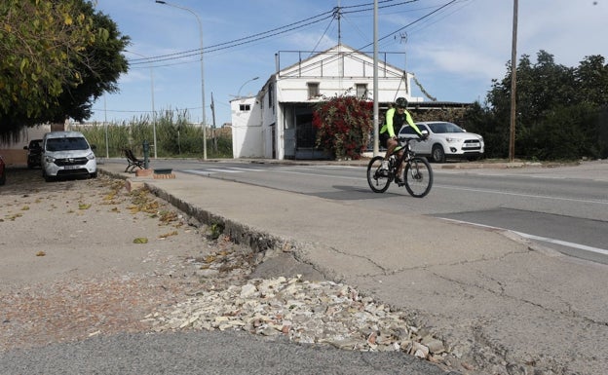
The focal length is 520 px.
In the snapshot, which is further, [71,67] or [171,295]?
[71,67]

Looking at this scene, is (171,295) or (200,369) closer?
(200,369)

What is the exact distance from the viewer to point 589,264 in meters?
4.49

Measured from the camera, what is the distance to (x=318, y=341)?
3.11m

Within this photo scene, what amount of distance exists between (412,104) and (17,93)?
78.7 feet

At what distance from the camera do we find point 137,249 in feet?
20.6

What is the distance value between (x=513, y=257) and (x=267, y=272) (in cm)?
220

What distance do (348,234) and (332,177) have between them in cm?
1018

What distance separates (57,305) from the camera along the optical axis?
164 inches

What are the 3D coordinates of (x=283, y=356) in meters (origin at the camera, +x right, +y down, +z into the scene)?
(-0.12, 0.95, 2.92)

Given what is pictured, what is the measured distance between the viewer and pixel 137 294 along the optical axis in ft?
14.3

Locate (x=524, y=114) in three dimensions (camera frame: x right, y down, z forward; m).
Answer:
(10.46, -3.46, 24.69)

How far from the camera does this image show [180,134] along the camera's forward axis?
183 ft

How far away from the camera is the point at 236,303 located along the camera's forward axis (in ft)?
12.5

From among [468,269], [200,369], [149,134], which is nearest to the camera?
[200,369]

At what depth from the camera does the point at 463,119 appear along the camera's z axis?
88.3 feet

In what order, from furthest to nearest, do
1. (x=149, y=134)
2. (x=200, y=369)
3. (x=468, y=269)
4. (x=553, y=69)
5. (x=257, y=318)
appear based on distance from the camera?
(x=149, y=134)
(x=553, y=69)
(x=468, y=269)
(x=257, y=318)
(x=200, y=369)

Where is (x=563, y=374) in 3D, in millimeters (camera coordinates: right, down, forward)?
(1276, 919, 2559)

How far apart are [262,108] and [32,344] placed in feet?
135

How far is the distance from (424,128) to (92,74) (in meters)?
13.8

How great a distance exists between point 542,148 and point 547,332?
21523 mm

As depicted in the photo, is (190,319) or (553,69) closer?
(190,319)

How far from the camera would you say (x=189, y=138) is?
54781 millimetres
